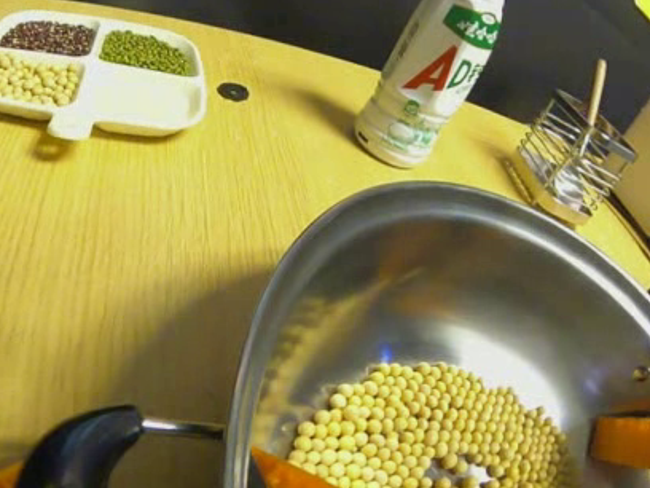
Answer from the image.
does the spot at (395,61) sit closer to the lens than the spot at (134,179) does no
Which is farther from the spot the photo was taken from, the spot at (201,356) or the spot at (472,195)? the spot at (472,195)
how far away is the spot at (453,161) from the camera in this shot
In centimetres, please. 46.5 cm
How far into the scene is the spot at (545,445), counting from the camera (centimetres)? 24.9 cm
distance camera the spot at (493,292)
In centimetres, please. 27.1 cm
